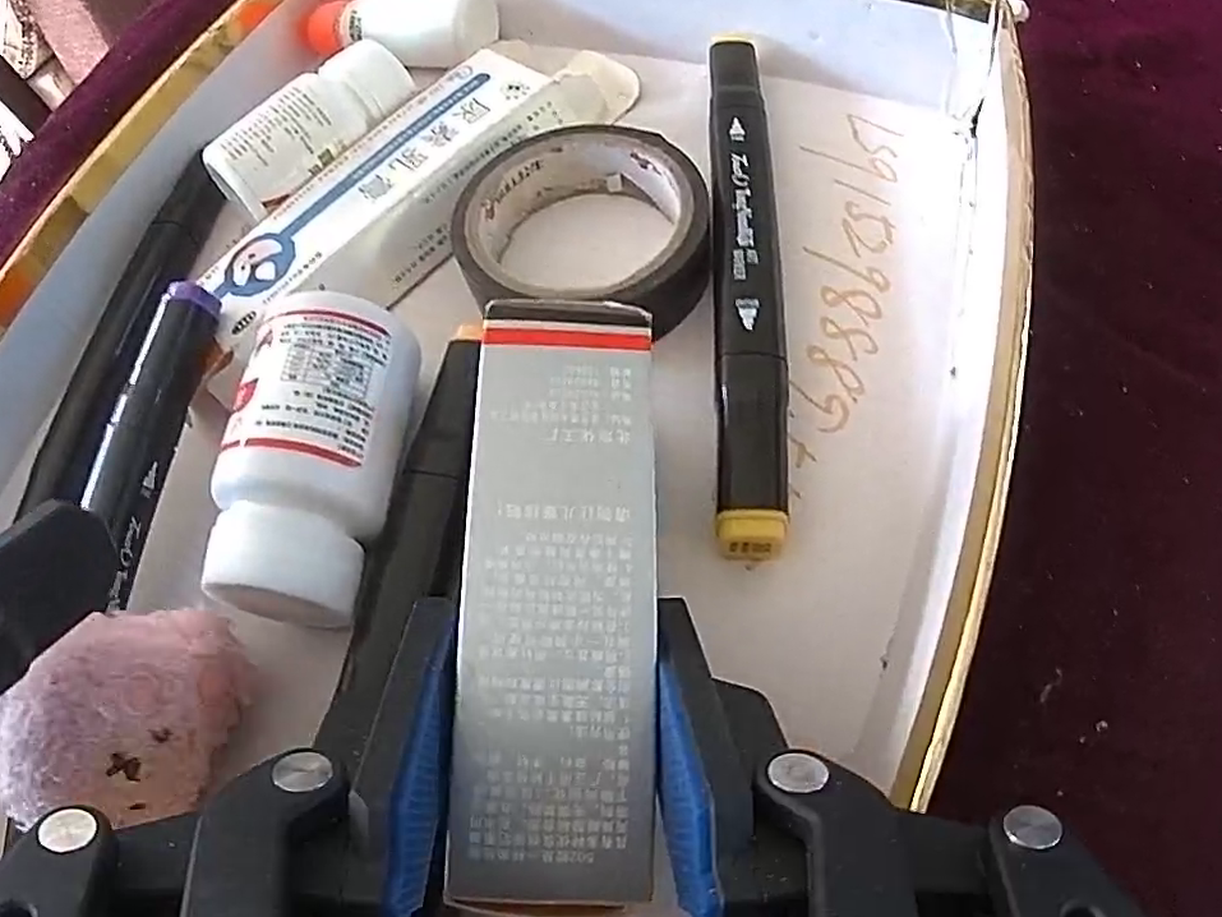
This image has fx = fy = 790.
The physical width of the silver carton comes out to 2.7 cm.
